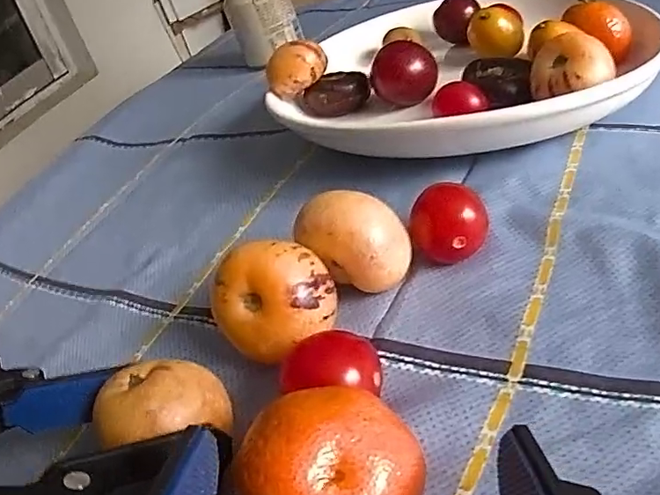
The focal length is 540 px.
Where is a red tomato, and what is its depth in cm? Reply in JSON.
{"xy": [449, 224], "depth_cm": 19.6}
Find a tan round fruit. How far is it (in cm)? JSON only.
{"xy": [355, 232], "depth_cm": 18.9}
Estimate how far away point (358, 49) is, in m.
0.398
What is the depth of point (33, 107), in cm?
119.1
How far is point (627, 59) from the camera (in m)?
0.275
